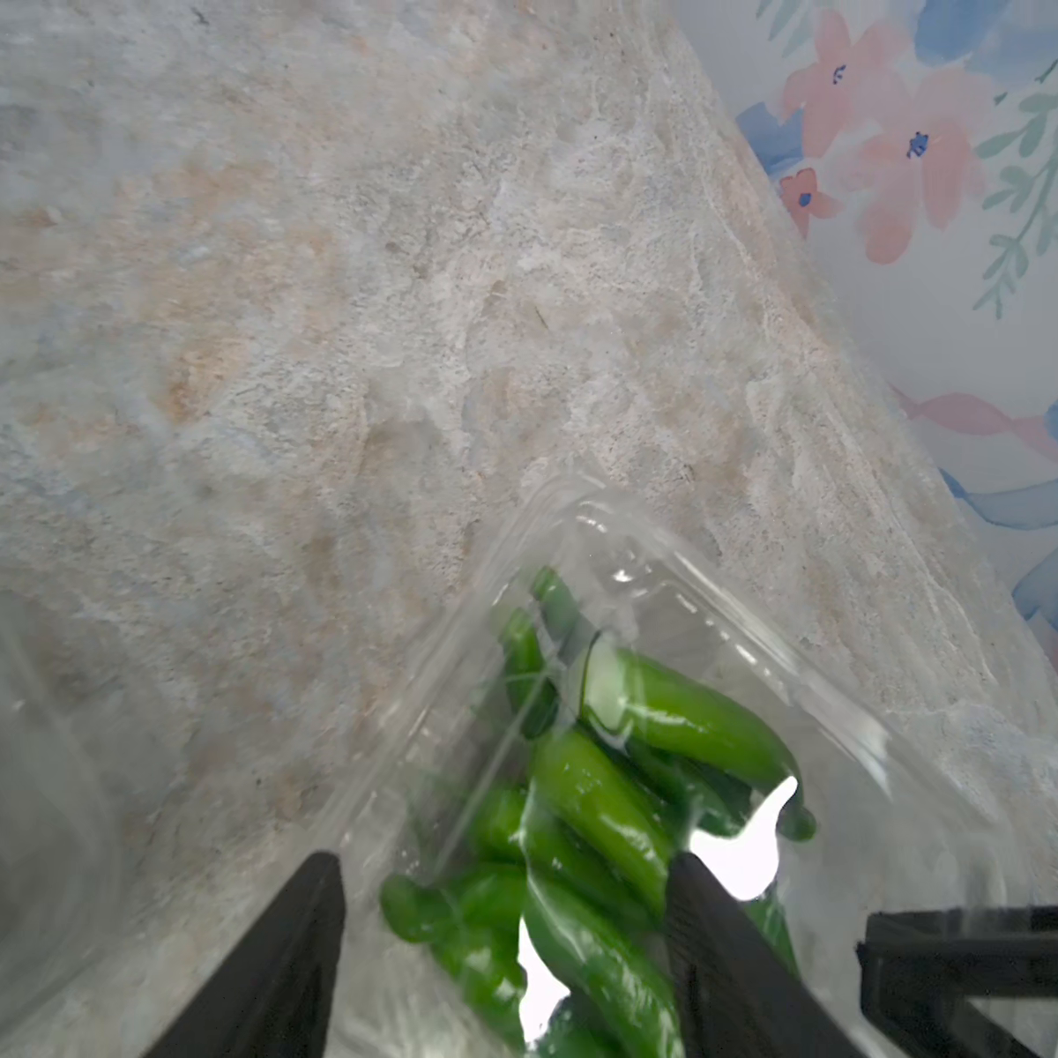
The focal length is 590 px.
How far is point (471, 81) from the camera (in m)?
0.274
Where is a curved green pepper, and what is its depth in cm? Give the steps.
Position in the image: (585, 949)
Edges: (580, 991), (632, 944)
Size in the image = sqrt((632 - 580)**2 + (991 - 944)**2) = 70 px
True size ~ 1.6 cm
Distance = focal length * true size / size in the image = 590 * 1.6 / 70 = 13.5 cm
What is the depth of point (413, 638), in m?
0.183
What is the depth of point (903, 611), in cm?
31.6
